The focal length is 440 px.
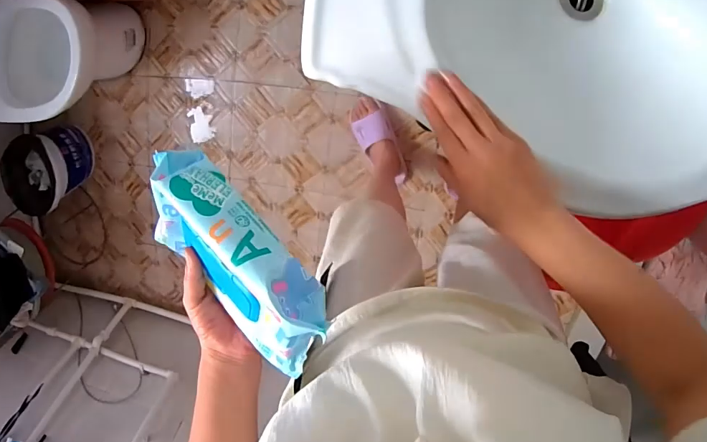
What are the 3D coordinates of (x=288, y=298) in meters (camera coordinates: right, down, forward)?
(-0.045, 0.054, 0.302)

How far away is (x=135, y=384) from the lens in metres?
1.244

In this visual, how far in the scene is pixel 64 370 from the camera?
1213mm

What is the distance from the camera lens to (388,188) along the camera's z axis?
1058 mm

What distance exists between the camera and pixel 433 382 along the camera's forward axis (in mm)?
258

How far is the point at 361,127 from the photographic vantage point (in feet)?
3.723

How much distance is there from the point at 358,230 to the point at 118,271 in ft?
3.985

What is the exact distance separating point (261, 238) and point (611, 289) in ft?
0.965

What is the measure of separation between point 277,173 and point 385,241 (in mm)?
650

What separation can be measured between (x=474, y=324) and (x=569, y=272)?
101mm

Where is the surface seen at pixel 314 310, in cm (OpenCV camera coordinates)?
(-2.8, 6.4, 31.2)

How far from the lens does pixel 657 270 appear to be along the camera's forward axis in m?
1.265

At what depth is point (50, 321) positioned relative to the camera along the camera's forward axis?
136.6 cm

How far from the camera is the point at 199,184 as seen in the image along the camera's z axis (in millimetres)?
314

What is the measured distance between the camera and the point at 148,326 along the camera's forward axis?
147.6 cm

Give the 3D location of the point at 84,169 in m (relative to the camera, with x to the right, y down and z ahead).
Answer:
(-0.916, -0.184, 1.293)
